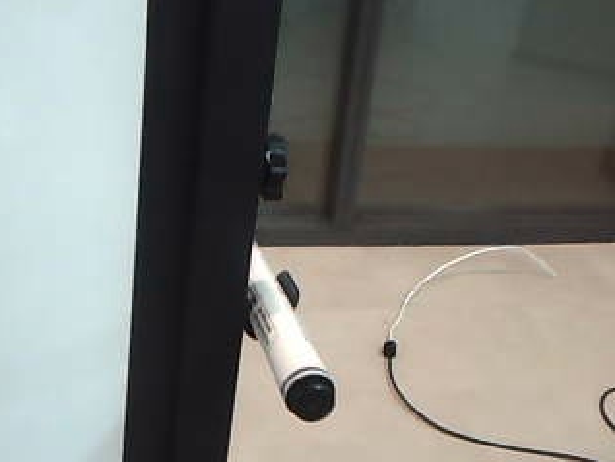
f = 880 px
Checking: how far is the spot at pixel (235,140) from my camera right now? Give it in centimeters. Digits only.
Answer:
26.6
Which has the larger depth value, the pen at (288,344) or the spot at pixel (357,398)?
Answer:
spot at pixel (357,398)
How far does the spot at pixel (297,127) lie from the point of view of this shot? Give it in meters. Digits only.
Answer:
2.058
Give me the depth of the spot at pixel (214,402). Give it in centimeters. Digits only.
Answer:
31.0
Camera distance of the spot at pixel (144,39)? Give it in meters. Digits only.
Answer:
0.260
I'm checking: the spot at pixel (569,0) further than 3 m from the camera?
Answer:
no
